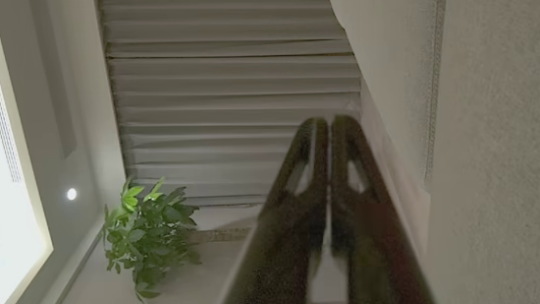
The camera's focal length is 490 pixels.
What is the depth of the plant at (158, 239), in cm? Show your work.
Actual size ≈ 57.5 cm
Endpoints: (104, 243), (189, 238)
Apparent size = √((189 − 104)² + (243 − 238)²) = 85 px
Depth = focal length × actual size / apparent size = 490 × 57.5 / 85 = 331.5 cm
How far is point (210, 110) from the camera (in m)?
4.00
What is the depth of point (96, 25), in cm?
368.1
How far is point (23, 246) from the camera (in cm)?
303.1
